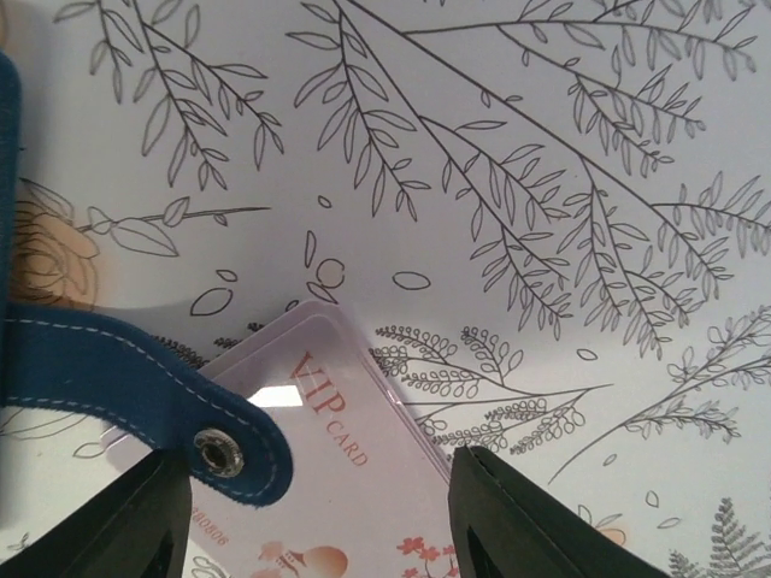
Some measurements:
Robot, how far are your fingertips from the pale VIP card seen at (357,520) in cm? approx 3 cm
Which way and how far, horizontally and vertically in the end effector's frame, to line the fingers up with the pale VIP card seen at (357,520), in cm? right 1 cm and down 3 cm
